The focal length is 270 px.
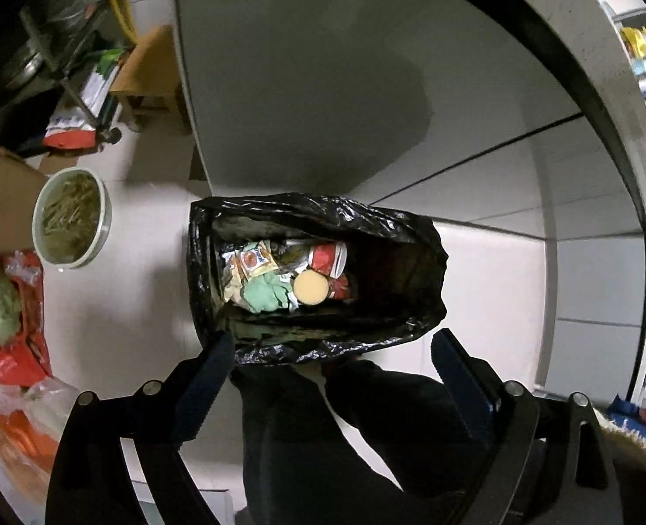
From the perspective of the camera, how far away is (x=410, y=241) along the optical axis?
417 mm

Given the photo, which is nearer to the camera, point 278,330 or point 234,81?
point 234,81

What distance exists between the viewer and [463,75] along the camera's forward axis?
169 mm

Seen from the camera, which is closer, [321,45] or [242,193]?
[321,45]

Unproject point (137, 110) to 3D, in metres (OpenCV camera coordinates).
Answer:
(-0.525, -0.422, 0.529)

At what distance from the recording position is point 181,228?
659 millimetres

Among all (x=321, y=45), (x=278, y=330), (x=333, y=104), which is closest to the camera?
(x=321, y=45)

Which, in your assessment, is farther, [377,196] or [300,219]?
[377,196]

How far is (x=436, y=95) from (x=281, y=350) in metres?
0.37

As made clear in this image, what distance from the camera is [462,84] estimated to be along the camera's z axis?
0.18 m

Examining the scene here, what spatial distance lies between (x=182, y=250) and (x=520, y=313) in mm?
1450

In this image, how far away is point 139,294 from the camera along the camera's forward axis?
0.61 m

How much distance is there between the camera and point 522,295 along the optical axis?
1.06m

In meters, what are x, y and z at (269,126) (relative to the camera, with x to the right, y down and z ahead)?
(-0.069, -0.171, 0.305)

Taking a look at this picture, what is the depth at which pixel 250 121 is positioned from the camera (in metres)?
0.29

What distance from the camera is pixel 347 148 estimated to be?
36.9 centimetres

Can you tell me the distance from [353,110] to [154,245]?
631 millimetres

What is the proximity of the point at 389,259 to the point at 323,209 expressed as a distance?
0.27 m

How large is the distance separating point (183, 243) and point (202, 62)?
573 millimetres

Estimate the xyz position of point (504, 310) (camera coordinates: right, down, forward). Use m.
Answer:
(0.825, 0.219, 1.010)

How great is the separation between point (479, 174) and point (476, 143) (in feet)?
0.42

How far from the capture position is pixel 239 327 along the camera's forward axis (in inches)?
20.10

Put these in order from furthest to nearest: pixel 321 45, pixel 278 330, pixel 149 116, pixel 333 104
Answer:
pixel 149 116, pixel 278 330, pixel 333 104, pixel 321 45
